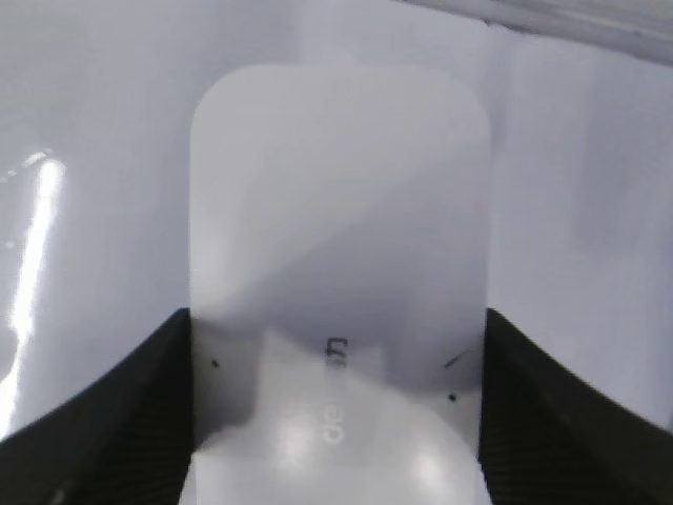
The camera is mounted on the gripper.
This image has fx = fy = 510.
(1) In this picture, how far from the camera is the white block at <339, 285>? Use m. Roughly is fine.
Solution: About 0.10 meters
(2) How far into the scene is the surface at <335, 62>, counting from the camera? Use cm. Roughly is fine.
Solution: About 25 centimeters
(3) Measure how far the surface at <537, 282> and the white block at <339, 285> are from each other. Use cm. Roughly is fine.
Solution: About 18 centimeters
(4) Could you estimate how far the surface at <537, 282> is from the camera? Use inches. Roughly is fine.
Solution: About 10 inches
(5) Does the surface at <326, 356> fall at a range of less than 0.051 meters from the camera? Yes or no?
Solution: No
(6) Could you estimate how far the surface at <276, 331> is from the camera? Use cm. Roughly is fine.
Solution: About 11 centimeters
